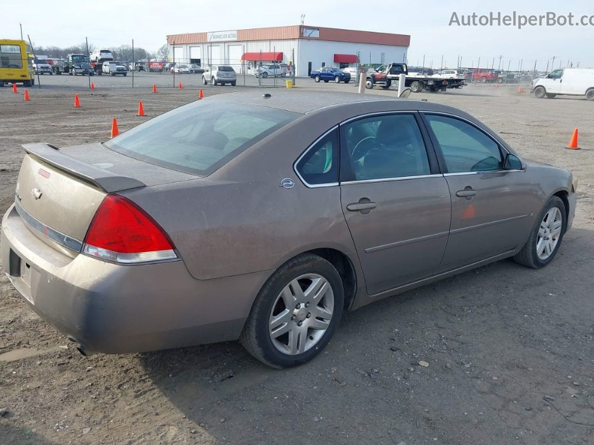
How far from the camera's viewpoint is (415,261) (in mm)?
3985

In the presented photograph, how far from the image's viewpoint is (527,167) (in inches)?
194

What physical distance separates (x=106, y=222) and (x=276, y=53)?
250 ft

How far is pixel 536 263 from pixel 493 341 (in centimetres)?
170

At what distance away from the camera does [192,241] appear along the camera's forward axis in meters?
2.82

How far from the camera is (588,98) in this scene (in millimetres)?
36375

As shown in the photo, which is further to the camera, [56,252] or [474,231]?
[474,231]

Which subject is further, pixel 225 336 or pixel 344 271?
pixel 344 271

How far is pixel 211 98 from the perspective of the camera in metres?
4.32

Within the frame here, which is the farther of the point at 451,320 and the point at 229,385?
the point at 451,320

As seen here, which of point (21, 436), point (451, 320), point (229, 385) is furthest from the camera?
point (451, 320)

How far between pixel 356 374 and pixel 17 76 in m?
36.4

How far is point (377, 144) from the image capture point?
3833 millimetres

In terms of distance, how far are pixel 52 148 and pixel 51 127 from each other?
1204 centimetres

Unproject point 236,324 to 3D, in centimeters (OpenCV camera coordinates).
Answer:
(-34, 58, 309)

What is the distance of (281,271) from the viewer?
10.4ft

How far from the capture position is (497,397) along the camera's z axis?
126 inches

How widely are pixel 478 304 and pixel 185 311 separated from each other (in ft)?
8.62

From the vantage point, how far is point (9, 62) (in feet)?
110

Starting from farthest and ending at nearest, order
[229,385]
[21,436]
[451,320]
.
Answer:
[451,320] > [229,385] > [21,436]

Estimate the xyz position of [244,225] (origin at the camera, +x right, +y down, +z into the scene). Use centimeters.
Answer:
(-29, 1, 298)

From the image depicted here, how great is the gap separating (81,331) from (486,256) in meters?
3.32

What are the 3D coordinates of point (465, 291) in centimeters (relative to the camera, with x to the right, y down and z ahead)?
(145, 60, 471)
